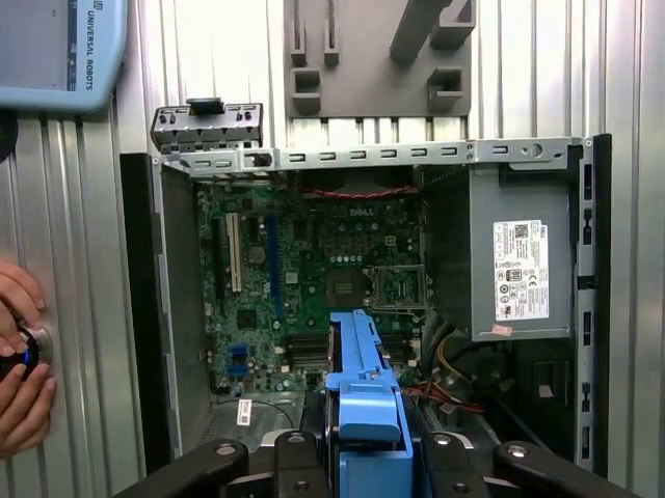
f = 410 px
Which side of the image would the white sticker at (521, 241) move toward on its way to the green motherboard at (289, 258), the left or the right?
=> Left.
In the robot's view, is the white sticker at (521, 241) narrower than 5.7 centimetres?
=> Yep.
